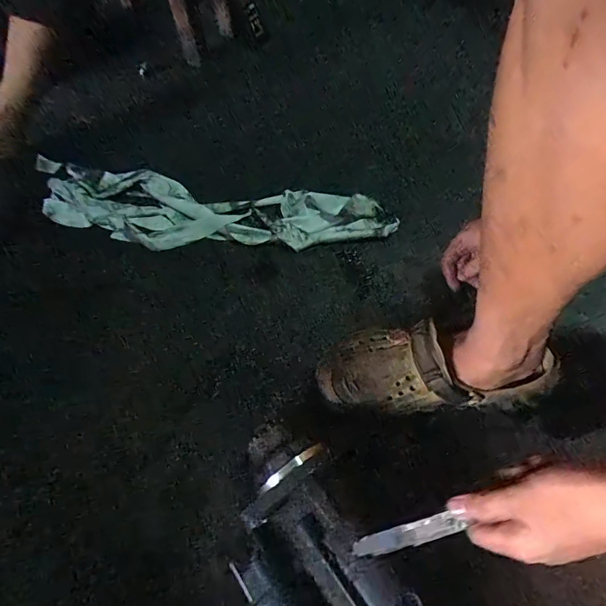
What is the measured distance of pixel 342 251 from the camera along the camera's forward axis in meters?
0.68

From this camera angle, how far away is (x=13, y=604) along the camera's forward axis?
1.379 ft

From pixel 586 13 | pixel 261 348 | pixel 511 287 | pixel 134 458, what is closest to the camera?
pixel 586 13

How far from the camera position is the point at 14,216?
619 millimetres

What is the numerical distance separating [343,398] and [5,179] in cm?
61.6

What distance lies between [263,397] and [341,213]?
321 millimetres

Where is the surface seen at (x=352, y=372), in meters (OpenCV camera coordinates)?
(0.060, 0.083, 0.509)

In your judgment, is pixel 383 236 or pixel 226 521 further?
pixel 383 236

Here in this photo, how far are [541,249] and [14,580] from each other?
582 millimetres

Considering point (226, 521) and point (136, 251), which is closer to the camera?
point (226, 521)

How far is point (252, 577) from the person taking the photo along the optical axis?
0.38 metres

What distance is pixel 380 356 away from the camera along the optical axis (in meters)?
0.52

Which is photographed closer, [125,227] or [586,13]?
[586,13]

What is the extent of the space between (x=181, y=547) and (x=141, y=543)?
4.5 cm

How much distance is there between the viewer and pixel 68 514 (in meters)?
0.48

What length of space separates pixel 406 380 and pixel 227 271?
0.32 m

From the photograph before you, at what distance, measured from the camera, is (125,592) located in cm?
45.2

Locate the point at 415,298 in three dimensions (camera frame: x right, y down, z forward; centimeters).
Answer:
(17.0, -0.7, 63.9)

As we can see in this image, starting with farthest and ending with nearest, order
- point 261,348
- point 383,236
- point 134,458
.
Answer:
point 383,236 → point 261,348 → point 134,458

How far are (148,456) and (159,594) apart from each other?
0.484 feet

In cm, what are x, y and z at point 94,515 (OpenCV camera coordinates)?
(-23.6, 24.1, 48.2)

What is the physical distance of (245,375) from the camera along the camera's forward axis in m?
0.60

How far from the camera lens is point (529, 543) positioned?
1.012ft
